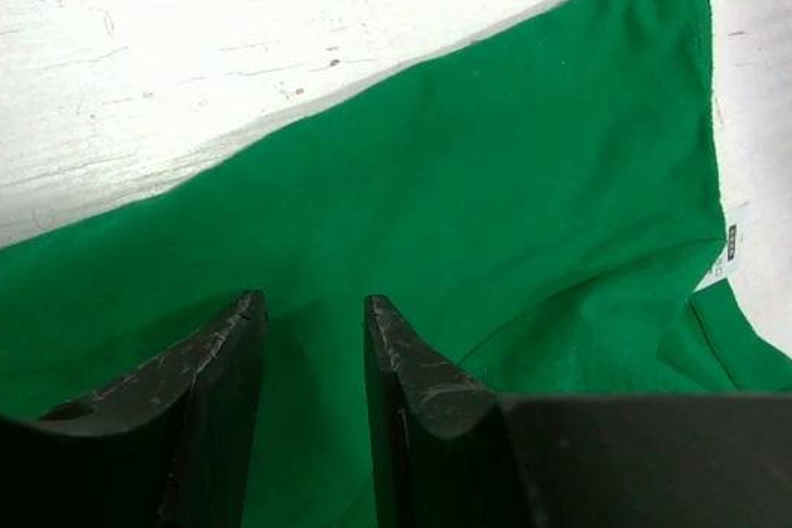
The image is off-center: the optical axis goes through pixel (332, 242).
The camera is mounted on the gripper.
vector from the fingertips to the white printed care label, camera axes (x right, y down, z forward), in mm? [176, -9, 101]
